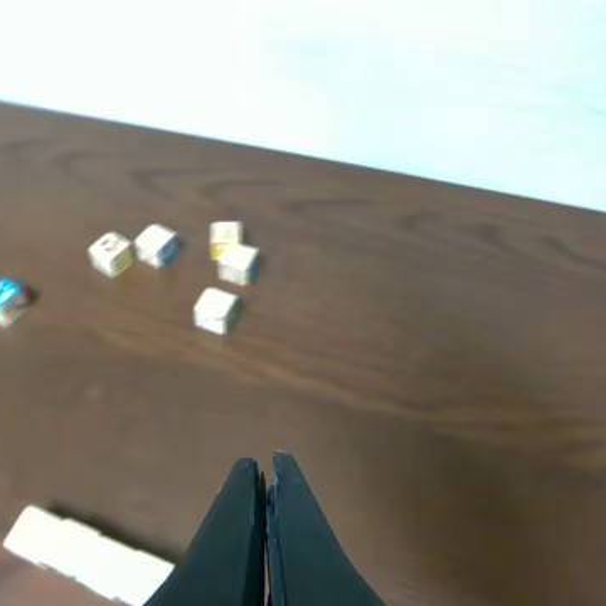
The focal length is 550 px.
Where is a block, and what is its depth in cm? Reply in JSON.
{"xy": [111, 249], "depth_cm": 56.9}
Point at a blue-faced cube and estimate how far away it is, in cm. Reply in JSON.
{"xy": [2, 300], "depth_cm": 52.3}
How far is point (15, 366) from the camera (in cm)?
51.7
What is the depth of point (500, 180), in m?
0.660
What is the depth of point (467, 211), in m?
0.654
